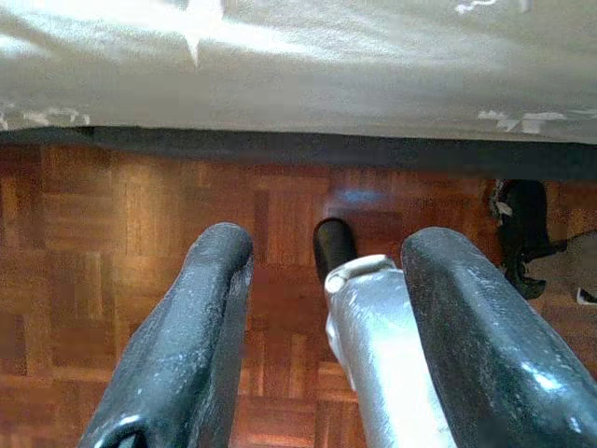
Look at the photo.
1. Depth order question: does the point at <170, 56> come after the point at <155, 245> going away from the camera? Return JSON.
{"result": false}
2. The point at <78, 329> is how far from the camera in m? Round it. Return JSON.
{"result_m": 0.71}
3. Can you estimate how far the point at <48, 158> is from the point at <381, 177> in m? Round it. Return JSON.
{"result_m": 0.59}
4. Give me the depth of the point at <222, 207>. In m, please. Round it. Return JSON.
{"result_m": 0.67}
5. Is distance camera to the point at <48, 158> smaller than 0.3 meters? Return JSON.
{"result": false}
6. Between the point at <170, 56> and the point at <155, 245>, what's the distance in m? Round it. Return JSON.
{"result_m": 0.53}
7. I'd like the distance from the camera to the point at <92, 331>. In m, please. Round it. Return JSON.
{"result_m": 0.71}
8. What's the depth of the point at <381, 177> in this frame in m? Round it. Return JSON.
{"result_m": 0.65}
